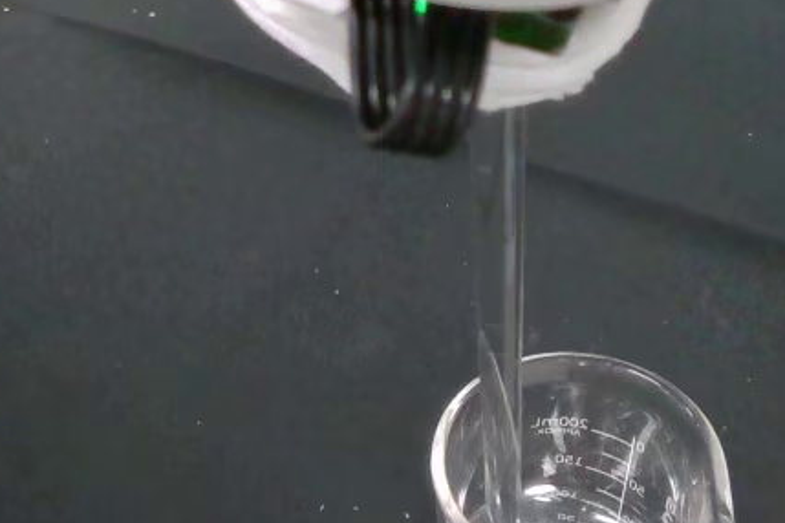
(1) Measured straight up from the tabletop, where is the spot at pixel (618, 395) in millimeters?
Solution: It's 87 millimeters up.
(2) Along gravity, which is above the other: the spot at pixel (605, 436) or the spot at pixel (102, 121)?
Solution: The spot at pixel (605, 436) is higher.
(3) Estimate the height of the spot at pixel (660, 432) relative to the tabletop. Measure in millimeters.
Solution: Its height is 85 millimeters.
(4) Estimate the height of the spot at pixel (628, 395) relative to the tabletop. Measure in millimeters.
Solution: Its height is 88 millimeters.
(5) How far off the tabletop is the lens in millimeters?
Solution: The camera is at 318 millimeters.
